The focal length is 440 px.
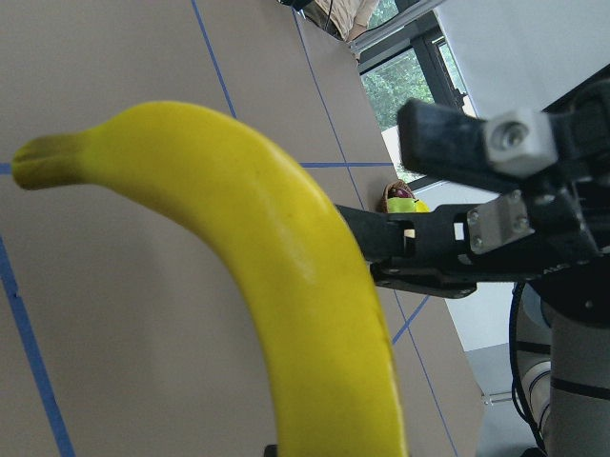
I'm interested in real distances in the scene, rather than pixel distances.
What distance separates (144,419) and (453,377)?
998 mm

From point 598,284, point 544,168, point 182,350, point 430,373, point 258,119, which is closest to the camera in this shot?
point 544,168

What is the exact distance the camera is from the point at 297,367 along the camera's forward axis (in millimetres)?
110

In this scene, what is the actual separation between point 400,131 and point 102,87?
461 millimetres

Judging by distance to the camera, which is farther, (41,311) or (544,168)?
(41,311)

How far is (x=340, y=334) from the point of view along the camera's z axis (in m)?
0.111

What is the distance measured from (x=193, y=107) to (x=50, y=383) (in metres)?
0.301

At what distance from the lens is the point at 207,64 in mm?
672

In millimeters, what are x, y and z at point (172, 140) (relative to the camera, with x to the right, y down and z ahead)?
(-39, -26, 129)

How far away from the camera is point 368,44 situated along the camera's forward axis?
139.0 centimetres

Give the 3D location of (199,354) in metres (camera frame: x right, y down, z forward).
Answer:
(-0.113, 0.133, 0.473)

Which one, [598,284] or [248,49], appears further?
[248,49]

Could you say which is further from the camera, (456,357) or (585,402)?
(456,357)

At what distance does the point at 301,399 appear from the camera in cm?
10.9

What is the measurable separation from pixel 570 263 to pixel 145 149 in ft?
0.504

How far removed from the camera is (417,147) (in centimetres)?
10.6

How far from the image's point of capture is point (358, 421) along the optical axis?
10.5 cm

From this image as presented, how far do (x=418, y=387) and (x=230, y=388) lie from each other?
604 mm

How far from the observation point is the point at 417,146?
4.17 inches

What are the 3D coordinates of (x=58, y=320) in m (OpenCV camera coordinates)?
(-0.200, 0.073, 0.359)

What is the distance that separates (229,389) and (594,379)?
0.353m

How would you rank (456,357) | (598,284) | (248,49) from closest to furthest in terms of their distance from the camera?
(598,284), (248,49), (456,357)

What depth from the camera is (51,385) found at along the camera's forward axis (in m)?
0.339
